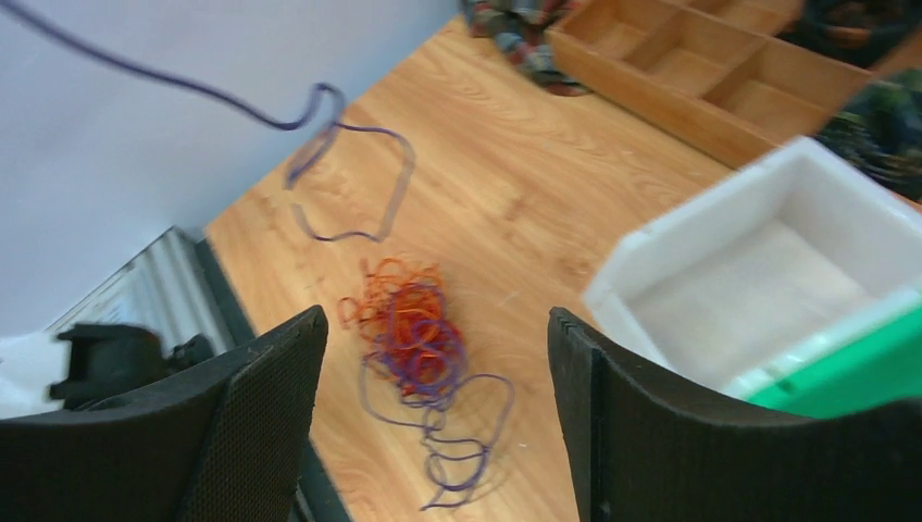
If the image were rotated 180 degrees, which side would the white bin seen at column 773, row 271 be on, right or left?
left

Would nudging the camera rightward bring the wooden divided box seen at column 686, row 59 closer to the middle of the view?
yes

